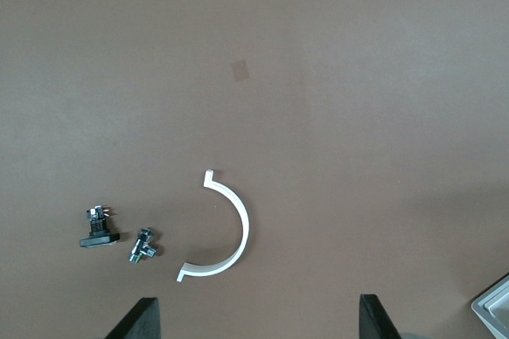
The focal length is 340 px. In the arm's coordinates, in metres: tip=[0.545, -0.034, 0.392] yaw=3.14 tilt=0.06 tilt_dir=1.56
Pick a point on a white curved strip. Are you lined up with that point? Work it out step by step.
White curved strip: pixel (193, 270)
Going straight down, the gripper lands at: (276, 177)
Error right in the picture ≈ -0.142 m
Error up in the picture ≈ -0.152 m
Picture right, in the arm's axes = (cos(yaw), sin(yaw)) = (cos(3.14), sin(3.14)) = (-1.000, 0.002)
Picture up, in the arm's axes = (-sin(yaw), cos(yaw)) = (-0.002, -1.000)
Move = error right × picture right + error up × picture up = -0.142 × (-1.000, 0.002) + (-0.152) × (-0.002, -1.000) = (0.142, 0.152) m
New position = tip + move = (0.545, -0.034) + (0.142, 0.152) = (0.687, 0.118) m
Distance to move = √(0.142² + 0.152²) = 0.208 m
Lined up (within 0.02 m)? 0.208 ≥ 0.02, so no
